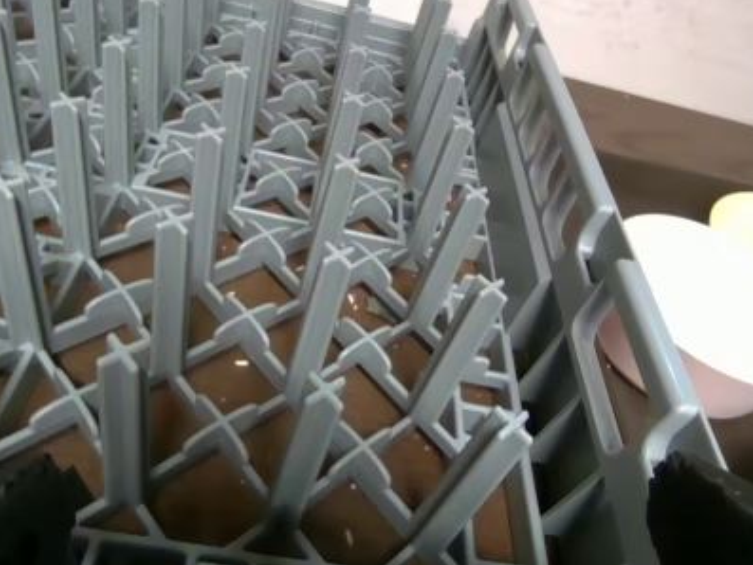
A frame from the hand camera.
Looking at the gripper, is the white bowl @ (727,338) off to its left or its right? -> Right.
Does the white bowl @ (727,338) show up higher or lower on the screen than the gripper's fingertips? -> Higher.
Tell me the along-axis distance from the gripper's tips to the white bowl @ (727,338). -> 22.0 cm.
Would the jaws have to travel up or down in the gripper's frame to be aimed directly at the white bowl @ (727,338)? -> Down.
